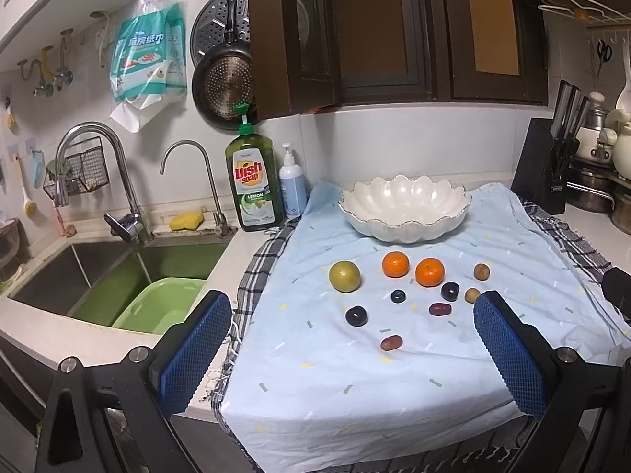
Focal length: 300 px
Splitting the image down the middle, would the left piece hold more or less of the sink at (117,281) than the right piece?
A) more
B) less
A
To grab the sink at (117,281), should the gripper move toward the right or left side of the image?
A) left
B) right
A
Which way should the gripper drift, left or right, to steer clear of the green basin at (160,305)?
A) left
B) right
B
